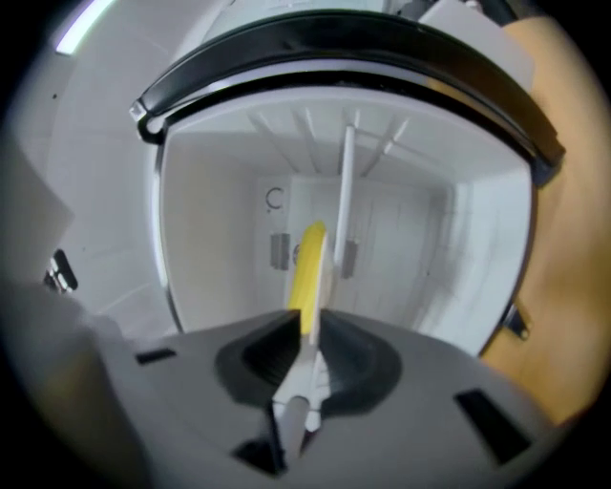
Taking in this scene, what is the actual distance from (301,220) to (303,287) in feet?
0.543

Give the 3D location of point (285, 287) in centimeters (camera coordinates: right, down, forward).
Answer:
(-5.4, 11.0, 33.4)

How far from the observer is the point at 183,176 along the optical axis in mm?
129

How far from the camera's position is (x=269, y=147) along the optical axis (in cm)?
15.2

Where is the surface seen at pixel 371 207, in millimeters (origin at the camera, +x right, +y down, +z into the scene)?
(125, -68, 263)

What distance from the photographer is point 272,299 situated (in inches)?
13.59

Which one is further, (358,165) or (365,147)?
(358,165)

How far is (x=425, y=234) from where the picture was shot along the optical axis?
24.9 centimetres

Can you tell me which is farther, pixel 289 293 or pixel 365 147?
pixel 289 293

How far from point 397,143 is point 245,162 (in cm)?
21.1

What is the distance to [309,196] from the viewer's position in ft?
0.932

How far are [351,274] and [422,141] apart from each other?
0.851 ft

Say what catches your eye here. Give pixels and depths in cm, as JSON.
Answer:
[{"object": "corn", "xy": [308, 271], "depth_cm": 16.4}]

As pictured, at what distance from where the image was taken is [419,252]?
0.260 meters

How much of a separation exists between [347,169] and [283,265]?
25.8 centimetres

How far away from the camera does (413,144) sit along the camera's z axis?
0.339ft

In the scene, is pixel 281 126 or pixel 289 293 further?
pixel 289 293

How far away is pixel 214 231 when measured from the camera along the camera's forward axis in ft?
0.634
